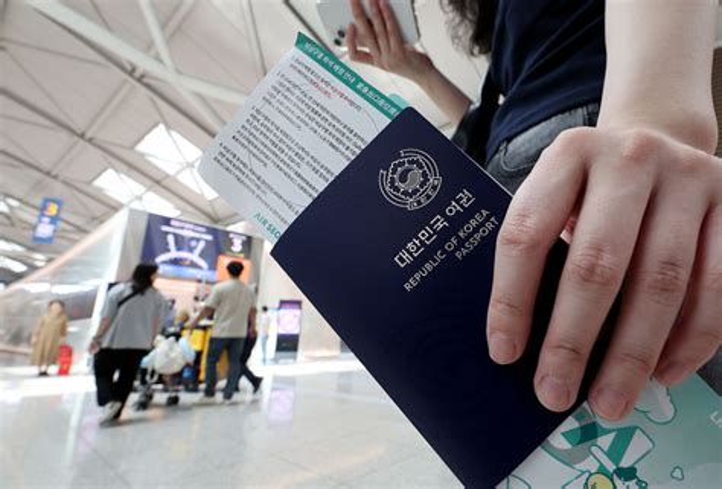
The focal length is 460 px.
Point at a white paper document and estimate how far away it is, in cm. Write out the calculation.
Pixel: (294, 137)
Edges: (230, 204), (354, 72)
Span in pixels = √((354 − 230)² + (204 − 72)²) = 181 px
Physical span ≈ 7.9 cm
Depth = focal length × physical span ÷ span in pixels = 460 × 7.9 ÷ 181 = 20.1 cm
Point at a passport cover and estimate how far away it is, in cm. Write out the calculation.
Pixel: (427, 294)
Edges: (363, 151), (506, 474)
Span in pixels = √((506 − 363)² + (474 − 151)²) = 353 px
Physical span ≈ 13.7 cm
Depth = focal length × physical span ÷ span in pixels = 460 × 13.7 ÷ 353 = 17.9 cm
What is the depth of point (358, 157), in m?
0.188
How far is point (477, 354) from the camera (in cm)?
17.5
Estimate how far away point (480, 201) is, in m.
0.177
